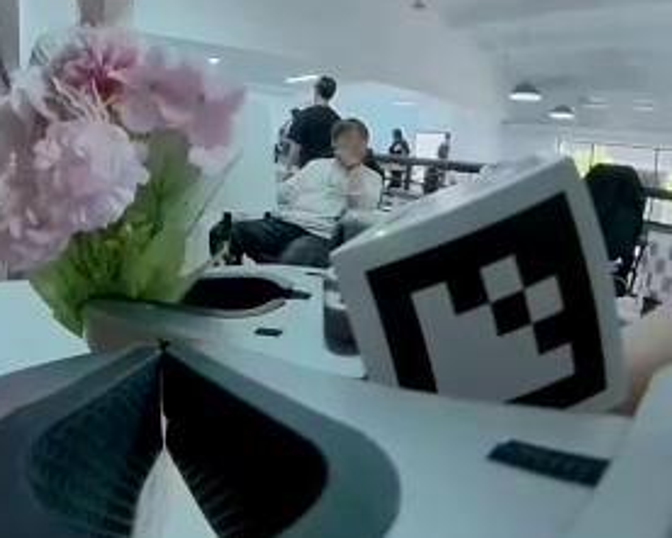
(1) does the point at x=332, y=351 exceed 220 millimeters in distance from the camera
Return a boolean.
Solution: False
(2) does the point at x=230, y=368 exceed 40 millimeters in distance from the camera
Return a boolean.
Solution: True
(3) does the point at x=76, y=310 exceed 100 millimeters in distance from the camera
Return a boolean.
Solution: True
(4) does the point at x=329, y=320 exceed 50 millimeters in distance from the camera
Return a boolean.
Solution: True
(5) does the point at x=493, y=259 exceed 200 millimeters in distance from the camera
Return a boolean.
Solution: False
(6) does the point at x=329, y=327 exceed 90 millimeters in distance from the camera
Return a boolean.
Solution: True
